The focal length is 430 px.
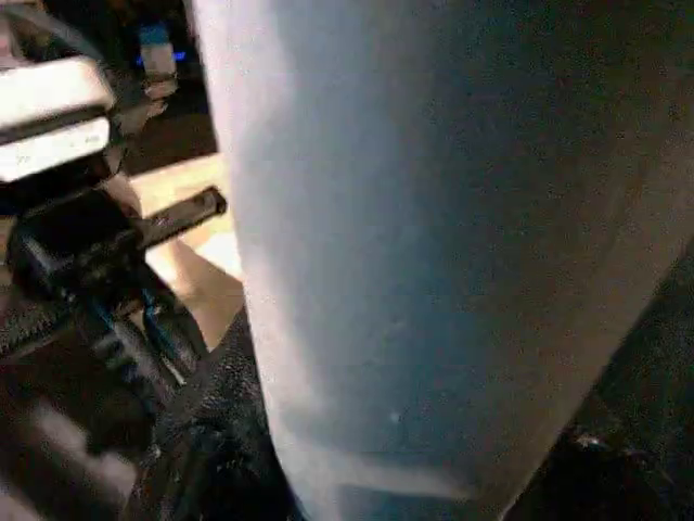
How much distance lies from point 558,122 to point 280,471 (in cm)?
7.3

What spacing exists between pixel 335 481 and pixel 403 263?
4.4cm

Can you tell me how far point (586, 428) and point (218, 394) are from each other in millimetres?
65

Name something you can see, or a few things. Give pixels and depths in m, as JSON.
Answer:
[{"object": "leg", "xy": [434, 217], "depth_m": 0.042}]

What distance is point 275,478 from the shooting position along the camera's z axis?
7.8 centimetres

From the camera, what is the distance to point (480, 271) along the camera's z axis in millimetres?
45

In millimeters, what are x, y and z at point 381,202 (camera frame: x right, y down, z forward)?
(3, -6, 43)

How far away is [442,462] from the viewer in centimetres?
6.2

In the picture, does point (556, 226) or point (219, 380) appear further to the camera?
point (219, 380)

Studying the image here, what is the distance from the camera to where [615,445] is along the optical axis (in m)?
0.070

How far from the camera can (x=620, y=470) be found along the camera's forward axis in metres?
0.067

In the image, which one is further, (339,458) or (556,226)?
(339,458)

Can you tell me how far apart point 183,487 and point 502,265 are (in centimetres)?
5.5

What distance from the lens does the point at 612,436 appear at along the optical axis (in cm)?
7.1

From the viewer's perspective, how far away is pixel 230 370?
0.266 ft

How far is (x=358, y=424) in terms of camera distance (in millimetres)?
60

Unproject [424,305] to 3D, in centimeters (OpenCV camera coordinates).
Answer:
(0.9, 0.5, 4.8)
